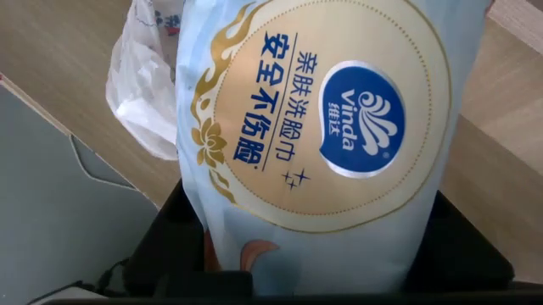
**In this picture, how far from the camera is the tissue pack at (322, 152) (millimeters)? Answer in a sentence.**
The estimated depth of the tissue pack at (322, 152) from the camera is 67 mm.

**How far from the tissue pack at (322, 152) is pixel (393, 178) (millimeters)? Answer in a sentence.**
In the real scene, pixel (393, 178) and the tissue pack at (322, 152) are separated by 18 mm, point to point.

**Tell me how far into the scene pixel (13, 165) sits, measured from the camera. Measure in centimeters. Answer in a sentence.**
The range from the camera to pixel (13, 165) is 101 cm.

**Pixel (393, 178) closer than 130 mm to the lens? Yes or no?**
yes

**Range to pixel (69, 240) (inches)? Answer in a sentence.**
The estimated depth of pixel (69, 240) from the camera is 38 in.

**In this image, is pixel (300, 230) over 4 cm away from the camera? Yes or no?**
yes

